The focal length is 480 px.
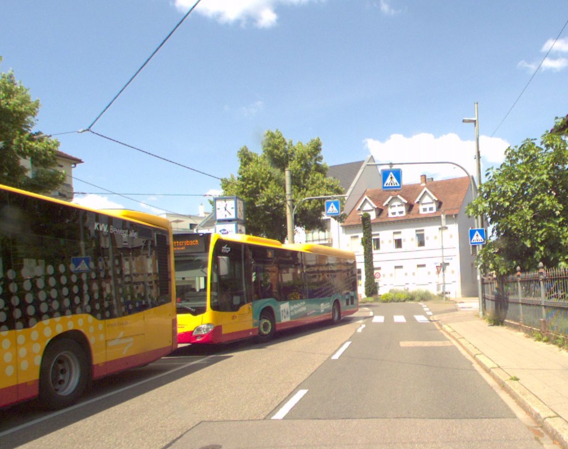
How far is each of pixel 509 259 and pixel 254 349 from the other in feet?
24.6

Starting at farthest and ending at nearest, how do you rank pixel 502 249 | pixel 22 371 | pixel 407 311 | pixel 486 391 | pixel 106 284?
pixel 407 311 → pixel 502 249 → pixel 106 284 → pixel 22 371 → pixel 486 391

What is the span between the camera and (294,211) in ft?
88.2

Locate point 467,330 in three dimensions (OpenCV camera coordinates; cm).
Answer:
(544, 306, 1318)

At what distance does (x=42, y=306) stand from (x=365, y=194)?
52.7 m

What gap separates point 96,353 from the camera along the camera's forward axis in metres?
7.81

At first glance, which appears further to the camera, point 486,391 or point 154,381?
point 154,381

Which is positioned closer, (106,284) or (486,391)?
(486,391)

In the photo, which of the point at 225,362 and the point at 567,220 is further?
the point at 567,220

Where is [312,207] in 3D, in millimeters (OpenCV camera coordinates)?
(1944, -983, 29963)

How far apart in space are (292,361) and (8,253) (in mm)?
5371

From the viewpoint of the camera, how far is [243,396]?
6.76 metres

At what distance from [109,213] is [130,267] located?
1.52 metres

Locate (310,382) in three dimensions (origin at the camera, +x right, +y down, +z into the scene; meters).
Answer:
(0.44, 2.43, 7.35)

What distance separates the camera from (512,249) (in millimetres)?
12652

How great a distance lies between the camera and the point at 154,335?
9.47m

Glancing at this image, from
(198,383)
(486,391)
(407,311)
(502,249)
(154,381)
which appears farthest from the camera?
(407,311)

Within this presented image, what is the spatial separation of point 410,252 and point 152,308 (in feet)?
138

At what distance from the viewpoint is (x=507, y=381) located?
244 inches

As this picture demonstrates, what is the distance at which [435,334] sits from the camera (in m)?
13.9

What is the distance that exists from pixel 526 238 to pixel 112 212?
31.9 feet

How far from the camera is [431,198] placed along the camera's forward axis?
47.9 meters

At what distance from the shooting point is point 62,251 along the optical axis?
1014 centimetres
